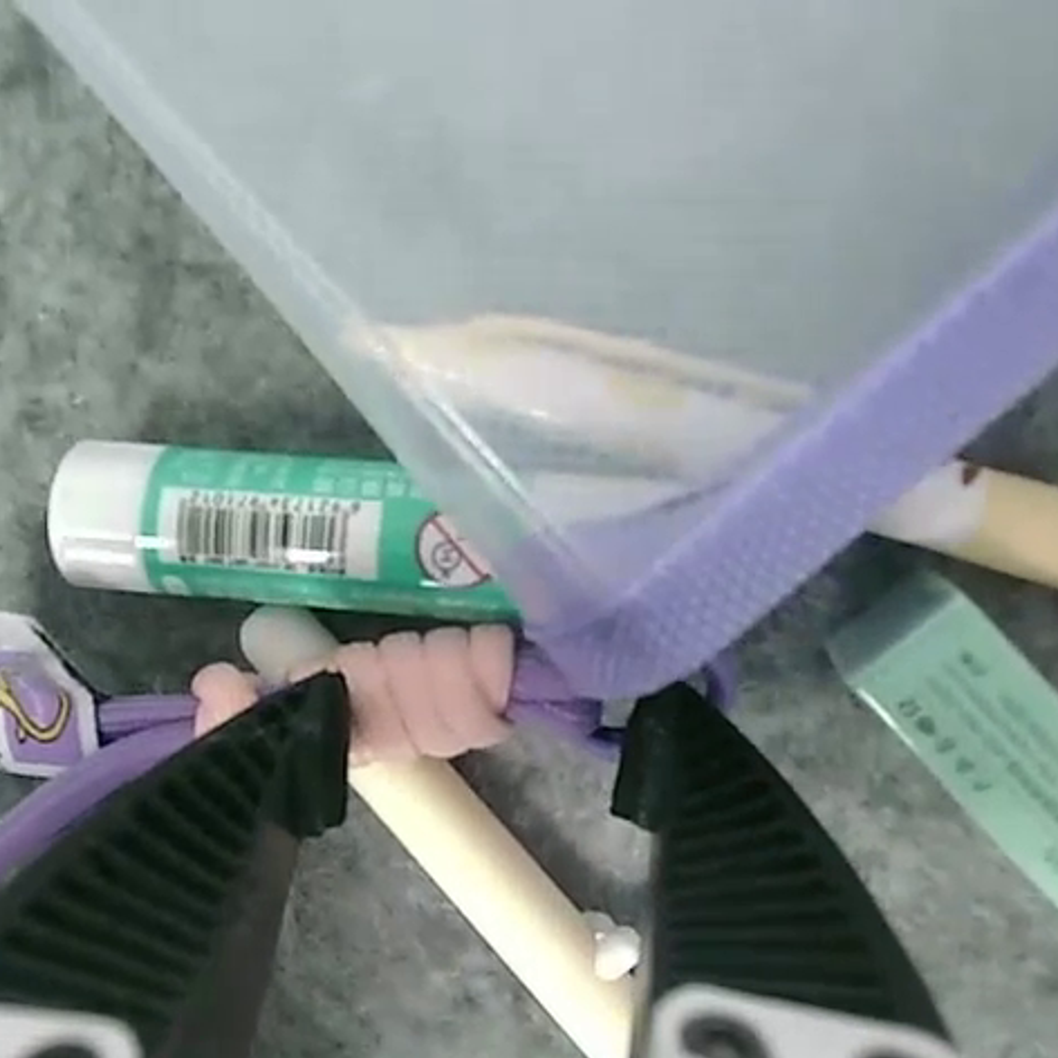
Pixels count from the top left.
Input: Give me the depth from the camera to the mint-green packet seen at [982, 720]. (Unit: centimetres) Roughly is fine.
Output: 11 centimetres
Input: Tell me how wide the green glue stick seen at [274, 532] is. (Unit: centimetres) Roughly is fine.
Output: 2 centimetres
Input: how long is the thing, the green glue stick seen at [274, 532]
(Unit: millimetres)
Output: 54 millimetres
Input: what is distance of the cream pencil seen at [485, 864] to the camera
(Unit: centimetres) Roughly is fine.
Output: 14 centimetres
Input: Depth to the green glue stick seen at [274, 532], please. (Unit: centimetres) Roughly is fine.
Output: 13 centimetres
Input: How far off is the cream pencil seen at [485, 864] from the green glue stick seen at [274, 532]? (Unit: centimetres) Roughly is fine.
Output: 5 centimetres
